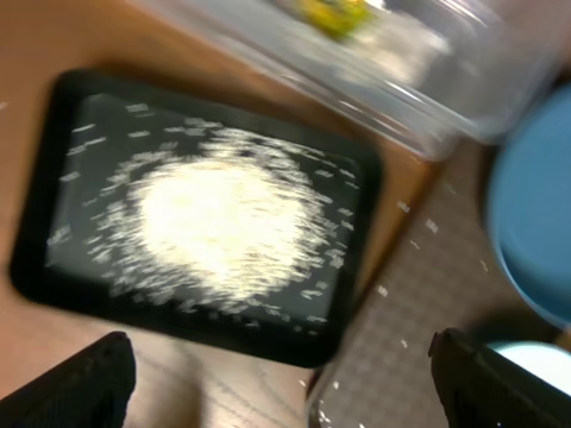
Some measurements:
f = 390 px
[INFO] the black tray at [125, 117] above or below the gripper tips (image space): above
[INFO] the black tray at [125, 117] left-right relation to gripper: left
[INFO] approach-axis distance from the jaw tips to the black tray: 26.4 centimeters
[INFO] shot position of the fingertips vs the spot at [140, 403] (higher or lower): higher
